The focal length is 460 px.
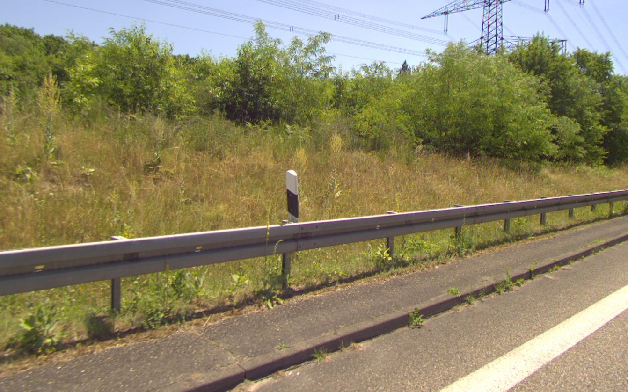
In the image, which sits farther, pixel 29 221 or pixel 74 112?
pixel 74 112

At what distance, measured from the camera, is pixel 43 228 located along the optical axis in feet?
20.7

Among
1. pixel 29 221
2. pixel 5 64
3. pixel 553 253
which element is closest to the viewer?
pixel 29 221

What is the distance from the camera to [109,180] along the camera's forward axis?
26.5ft

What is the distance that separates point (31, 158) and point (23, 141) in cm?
89

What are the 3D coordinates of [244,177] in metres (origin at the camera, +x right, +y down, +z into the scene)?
(-1.57, -0.40, 10.38)

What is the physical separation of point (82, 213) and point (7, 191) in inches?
50.5

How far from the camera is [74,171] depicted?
8.05 m

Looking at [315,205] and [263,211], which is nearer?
[263,211]

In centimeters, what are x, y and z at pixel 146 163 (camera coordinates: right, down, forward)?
(-339, -64, 927)

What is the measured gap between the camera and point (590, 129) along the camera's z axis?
34.4 metres

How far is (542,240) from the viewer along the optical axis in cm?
896

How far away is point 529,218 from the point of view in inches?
441

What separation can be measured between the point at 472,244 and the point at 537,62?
104ft

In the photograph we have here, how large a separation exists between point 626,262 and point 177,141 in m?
9.01

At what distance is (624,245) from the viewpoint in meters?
9.47

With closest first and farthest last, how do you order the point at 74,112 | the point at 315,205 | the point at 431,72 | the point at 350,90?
the point at 315,205 < the point at 74,112 < the point at 431,72 < the point at 350,90

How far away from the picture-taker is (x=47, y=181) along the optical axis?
7.71 metres

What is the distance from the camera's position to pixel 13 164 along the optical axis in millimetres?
7527

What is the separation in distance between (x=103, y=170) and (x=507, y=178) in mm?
12197

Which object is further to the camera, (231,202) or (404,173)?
(404,173)

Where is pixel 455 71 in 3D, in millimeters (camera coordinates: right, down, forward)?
(6119, -5228, 20229)

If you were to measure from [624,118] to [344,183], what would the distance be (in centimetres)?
4672
